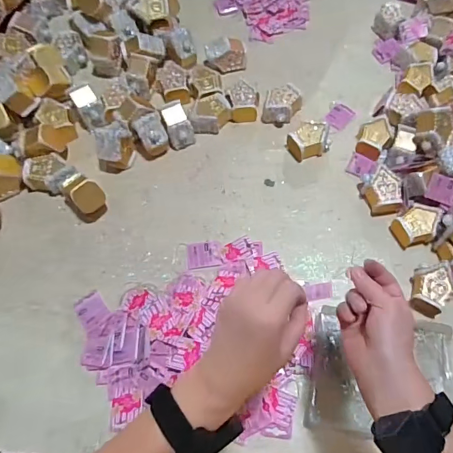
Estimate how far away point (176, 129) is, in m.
0.771
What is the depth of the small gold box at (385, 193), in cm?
75.9
